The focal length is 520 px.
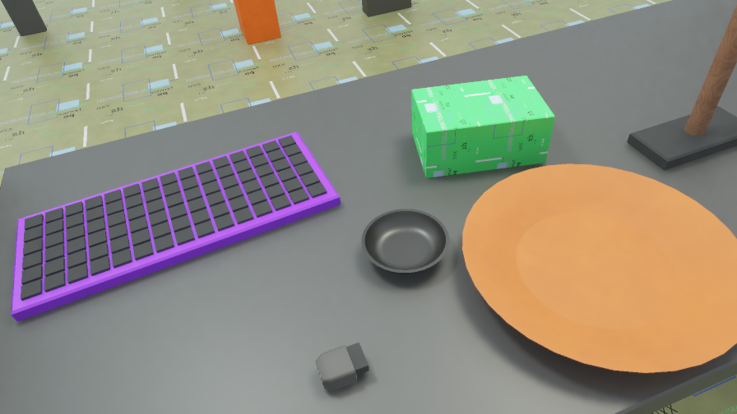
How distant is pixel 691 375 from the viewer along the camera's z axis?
366 millimetres

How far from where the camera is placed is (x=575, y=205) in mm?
490

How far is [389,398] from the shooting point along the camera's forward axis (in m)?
0.370

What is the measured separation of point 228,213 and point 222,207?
1.0 centimetres

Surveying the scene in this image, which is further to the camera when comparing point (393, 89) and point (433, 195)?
point (393, 89)

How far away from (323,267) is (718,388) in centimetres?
101.8

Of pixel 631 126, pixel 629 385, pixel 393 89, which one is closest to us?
pixel 629 385

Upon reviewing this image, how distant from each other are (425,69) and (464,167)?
0.230 meters

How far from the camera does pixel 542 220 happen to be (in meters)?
0.482

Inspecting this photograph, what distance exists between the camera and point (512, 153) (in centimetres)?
53.4

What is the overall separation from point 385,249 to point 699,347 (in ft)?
0.817

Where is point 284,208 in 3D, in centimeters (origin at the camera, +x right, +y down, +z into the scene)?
(-8.2, 0.1, 50.4)

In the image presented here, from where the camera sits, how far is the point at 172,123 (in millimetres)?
1948

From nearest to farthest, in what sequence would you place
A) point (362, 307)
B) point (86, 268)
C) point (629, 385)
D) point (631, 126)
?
point (629, 385) < point (362, 307) < point (86, 268) < point (631, 126)

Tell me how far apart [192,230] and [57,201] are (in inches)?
7.26

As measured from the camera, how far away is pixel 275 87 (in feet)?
6.863

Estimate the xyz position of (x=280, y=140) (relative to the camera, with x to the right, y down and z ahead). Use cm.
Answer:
(-9.9, -7.5, 58.3)

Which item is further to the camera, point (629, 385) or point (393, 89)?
point (393, 89)

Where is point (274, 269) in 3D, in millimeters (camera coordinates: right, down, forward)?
(-85, 56, 467)

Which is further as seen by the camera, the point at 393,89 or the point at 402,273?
the point at 393,89

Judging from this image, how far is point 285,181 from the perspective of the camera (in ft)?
1.749

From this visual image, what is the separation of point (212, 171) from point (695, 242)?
463 millimetres

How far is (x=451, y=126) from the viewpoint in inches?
19.96
